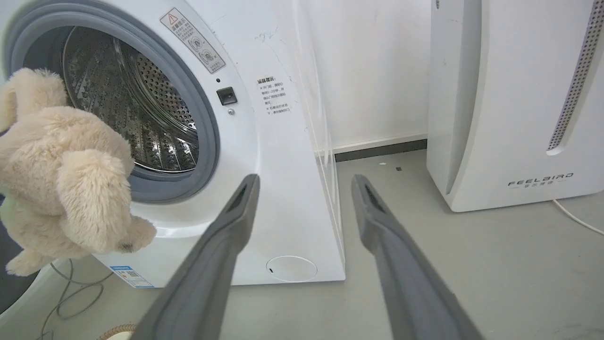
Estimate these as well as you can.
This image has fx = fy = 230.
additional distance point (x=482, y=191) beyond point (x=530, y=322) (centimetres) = 16
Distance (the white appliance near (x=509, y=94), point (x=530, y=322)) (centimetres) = 42
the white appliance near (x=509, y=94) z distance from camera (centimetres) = 41
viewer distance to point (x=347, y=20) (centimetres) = 66
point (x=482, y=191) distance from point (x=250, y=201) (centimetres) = 67
